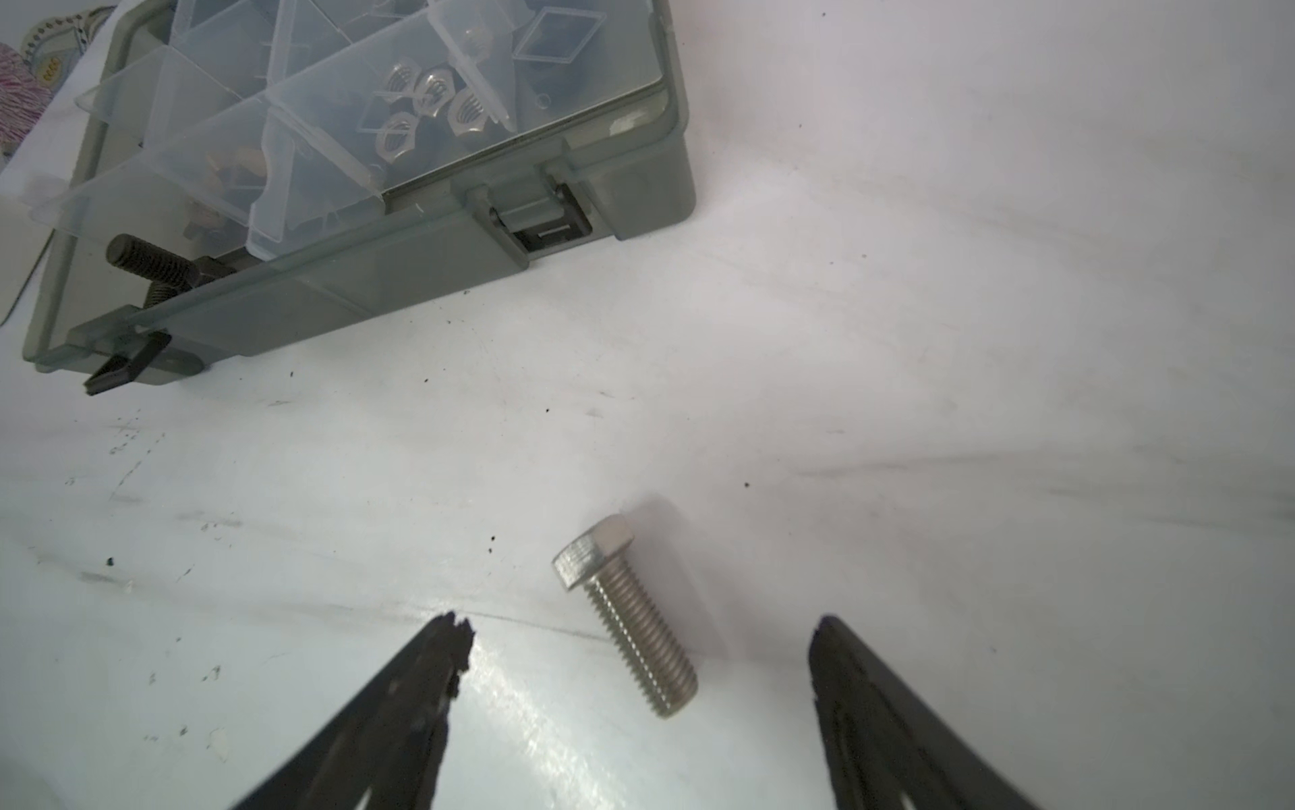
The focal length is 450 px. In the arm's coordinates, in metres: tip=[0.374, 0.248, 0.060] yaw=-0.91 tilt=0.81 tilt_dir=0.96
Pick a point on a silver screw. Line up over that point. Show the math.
Silver screw: at (591, 563)
Where the gripper would land: (665, 611)
Gap right in the image: about -0.017 m
Gap up in the image: about 0.012 m
Image right, in the arm's axes = (cos(yaw), sin(yaw)) = (cos(-0.91), sin(-0.91)) = (0.614, -0.790)
Image up, in the arm's axes = (-sin(yaw), cos(yaw)) = (0.790, 0.614)
Move = gap right * image right + gap up * image up = -0.017 * (0.614, -0.790) + 0.012 * (0.790, 0.614) = (-0.001, 0.021) m
Target = tip + move = (0.374, 0.248) + (-0.001, 0.021) = (0.373, 0.269) m
Distance to move = sqrt((-0.001)^2 + 0.021^2) = 0.021 m
Lined up already (within 0.02 m)? 0.021 >= 0.02, so no
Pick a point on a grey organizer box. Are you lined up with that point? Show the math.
Grey organizer box: at (577, 181)
Where the gripper would land: (665, 611)
Gap right in the image: about -0.016 m
Gap up in the image: about 0.113 m
Image right, in the arm's axes = (cos(yaw), sin(yaw)) = (cos(-0.91), sin(-0.91)) = (0.614, -0.790)
Image up, in the arm's axes = (-sin(yaw), cos(yaw)) = (0.790, 0.614)
Move = gap right * image right + gap up * image up = -0.016 * (0.614, -0.790) + 0.113 * (0.790, 0.614) = (0.079, 0.082) m
Target = tip + move = (0.374, 0.248) + (0.079, 0.082) = (0.453, 0.330) m
Distance to move = sqrt(0.079^2 + 0.082^2) = 0.114 m
Lined up (within 0.02 m)? 0.114 >= 0.02, so no
